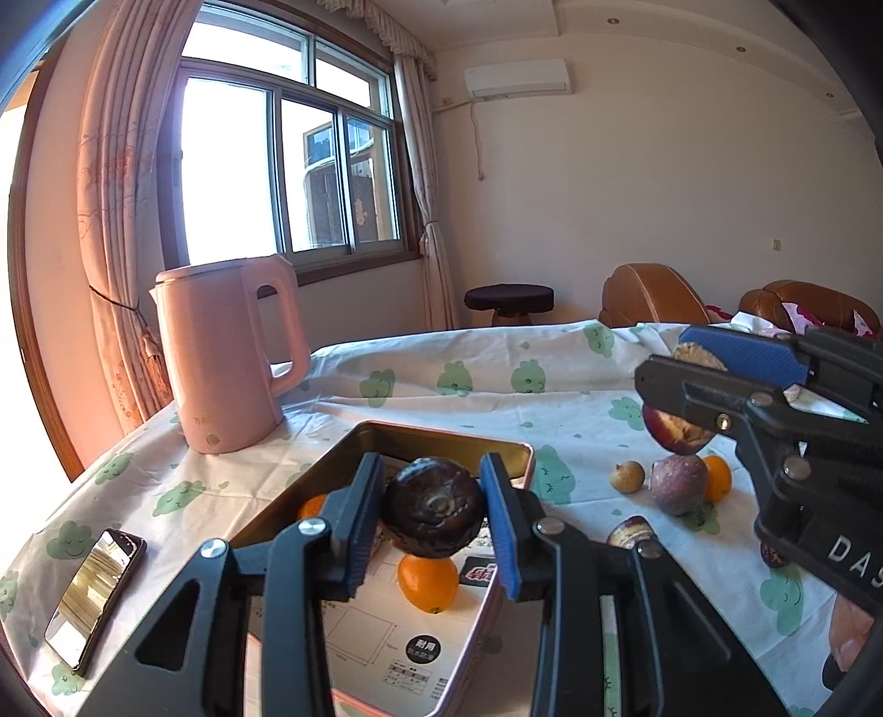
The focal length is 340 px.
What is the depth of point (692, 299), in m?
1.044
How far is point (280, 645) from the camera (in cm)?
4.1
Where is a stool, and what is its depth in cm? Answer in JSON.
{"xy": [508, 300], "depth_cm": 197.8}
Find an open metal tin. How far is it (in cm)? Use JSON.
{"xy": [442, 438], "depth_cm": 26.1}
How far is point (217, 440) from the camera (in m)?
0.323
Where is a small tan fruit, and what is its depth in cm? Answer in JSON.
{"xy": [628, 476], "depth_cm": 21.9}
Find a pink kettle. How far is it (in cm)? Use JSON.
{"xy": [227, 353], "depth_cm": 31.6}
